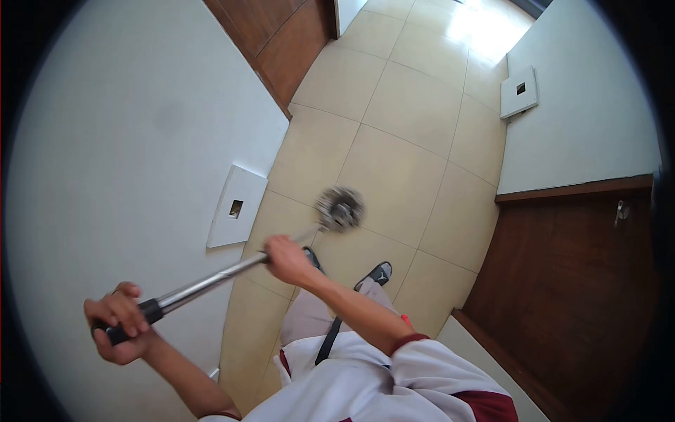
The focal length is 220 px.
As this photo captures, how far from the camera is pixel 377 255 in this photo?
3.975 ft

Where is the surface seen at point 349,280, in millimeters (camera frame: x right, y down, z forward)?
(67, 347, 1193)

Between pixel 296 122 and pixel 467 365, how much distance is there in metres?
1.38

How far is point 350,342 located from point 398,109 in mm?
1266

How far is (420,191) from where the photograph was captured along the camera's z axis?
1187 millimetres

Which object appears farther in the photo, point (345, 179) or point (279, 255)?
point (345, 179)

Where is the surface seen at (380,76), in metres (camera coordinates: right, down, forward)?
(0.290, -0.960, 1.207)

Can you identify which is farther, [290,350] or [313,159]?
[313,159]

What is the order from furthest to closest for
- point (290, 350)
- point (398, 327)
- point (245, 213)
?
point (245, 213), point (290, 350), point (398, 327)

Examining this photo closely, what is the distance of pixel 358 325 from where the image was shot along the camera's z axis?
0.37 meters

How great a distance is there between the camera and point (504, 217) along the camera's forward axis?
103.8cm

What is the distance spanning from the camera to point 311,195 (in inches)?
47.66

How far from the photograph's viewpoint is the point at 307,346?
51.2 cm

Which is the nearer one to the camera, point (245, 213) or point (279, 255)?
point (279, 255)

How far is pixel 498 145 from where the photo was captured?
3.791 feet

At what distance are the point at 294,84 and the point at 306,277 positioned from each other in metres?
1.25

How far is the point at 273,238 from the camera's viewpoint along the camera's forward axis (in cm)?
47.9

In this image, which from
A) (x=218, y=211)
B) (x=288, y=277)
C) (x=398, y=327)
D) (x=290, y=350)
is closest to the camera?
(x=398, y=327)

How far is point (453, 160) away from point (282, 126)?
1.07 m

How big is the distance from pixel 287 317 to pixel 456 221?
1073mm

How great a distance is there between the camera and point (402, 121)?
119.4 cm

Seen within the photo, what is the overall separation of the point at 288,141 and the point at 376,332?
1.18 m

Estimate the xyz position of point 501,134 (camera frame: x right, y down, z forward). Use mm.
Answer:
(1206, -628, 1157)
